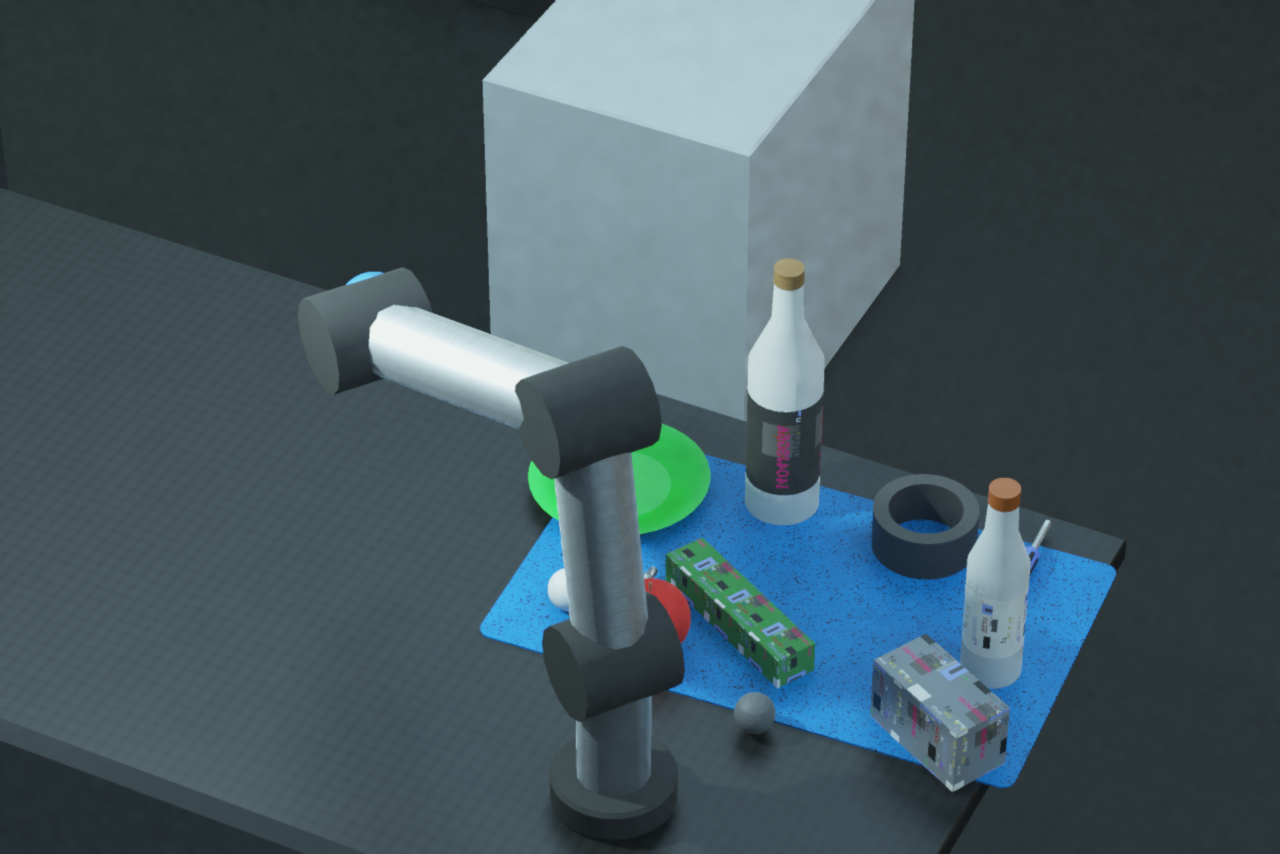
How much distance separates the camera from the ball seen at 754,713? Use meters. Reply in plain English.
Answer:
It's roughly 3.62 metres from the lens.
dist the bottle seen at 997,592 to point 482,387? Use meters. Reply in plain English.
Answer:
Just about 0.57 metres.
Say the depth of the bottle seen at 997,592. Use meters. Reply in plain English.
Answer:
3.62 metres or so.
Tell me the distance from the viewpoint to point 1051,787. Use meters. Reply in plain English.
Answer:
Roughly 4.86 metres.
